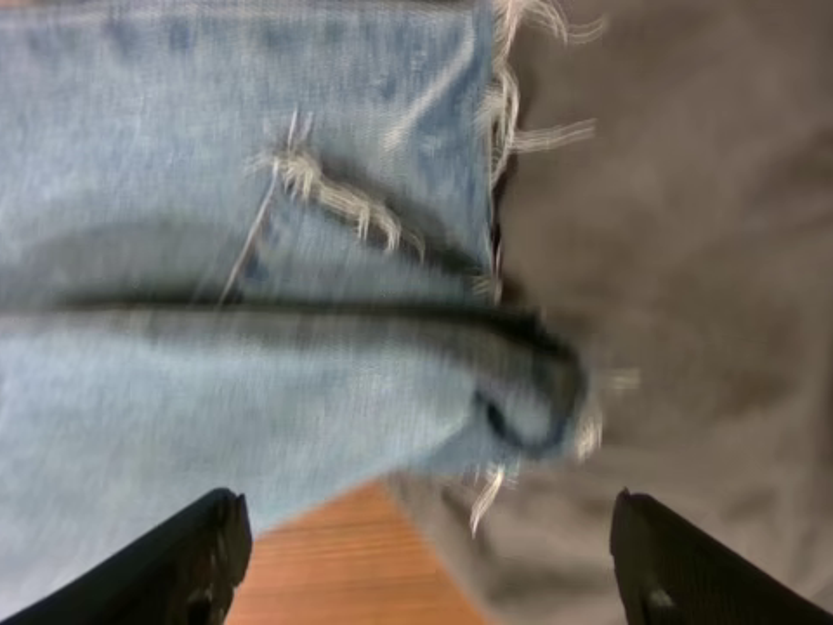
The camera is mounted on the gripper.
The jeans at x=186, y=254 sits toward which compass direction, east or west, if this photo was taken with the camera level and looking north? west
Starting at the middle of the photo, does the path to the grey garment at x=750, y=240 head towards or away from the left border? away from
